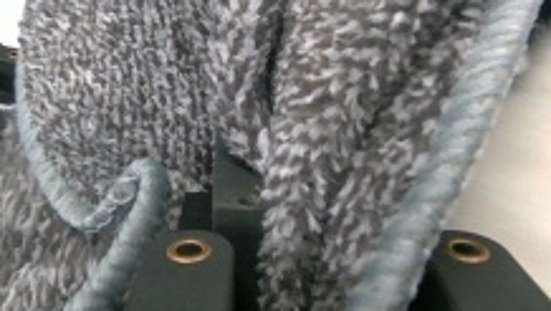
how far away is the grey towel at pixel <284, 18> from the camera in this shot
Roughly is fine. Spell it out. three inches
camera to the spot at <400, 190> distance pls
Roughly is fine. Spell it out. three inches
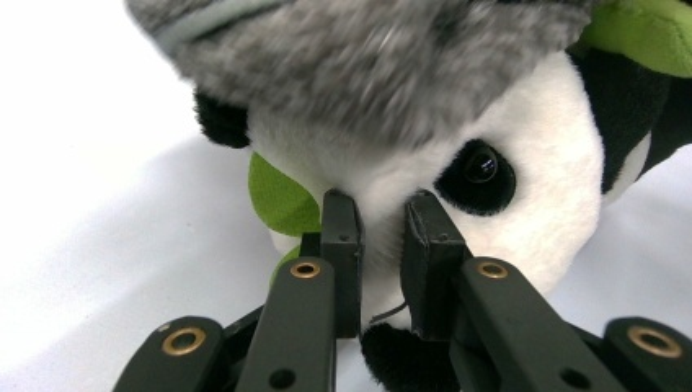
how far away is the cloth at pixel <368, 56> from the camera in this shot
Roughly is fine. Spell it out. four inches
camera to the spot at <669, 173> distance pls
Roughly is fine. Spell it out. eleven inches
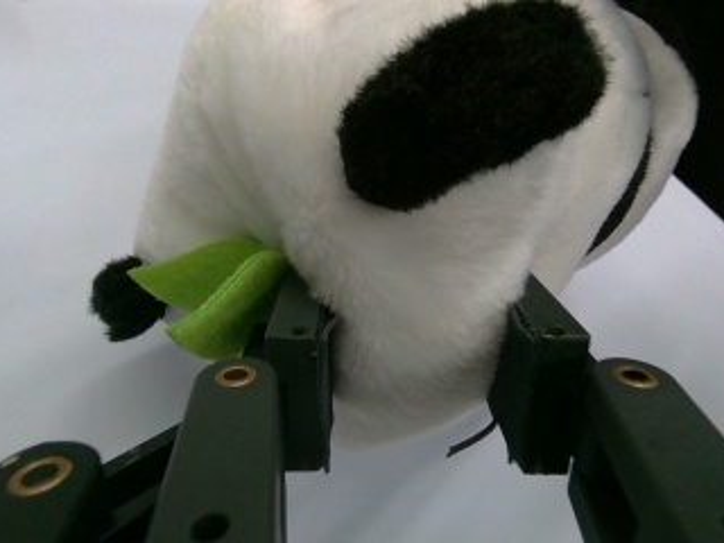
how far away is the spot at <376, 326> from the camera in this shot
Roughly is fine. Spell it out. three inches
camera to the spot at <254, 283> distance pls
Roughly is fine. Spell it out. four inches
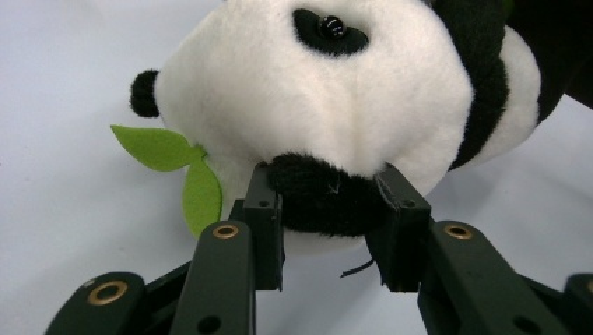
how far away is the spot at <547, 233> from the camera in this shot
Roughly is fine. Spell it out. nine inches
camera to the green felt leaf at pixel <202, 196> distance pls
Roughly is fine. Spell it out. five inches
